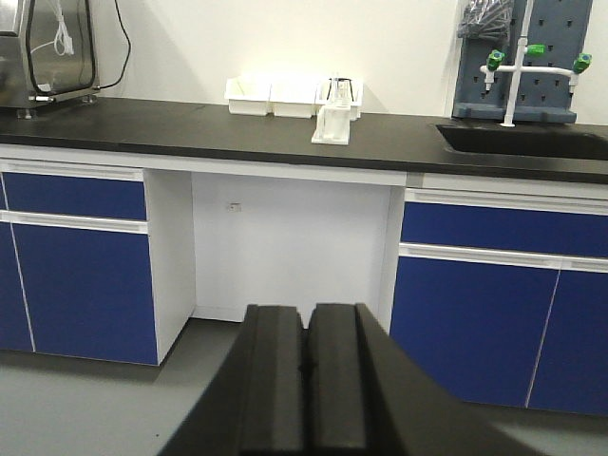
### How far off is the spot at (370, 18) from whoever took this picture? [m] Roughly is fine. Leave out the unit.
1.7

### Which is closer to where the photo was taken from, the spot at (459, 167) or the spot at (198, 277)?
spot at (459, 167)

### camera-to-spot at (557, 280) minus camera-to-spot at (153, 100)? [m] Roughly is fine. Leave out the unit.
-0.7

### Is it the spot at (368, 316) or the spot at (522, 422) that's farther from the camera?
spot at (522, 422)

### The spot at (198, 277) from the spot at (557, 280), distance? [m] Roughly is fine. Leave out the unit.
1.1

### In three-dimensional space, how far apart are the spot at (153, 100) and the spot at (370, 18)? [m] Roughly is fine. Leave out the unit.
0.9

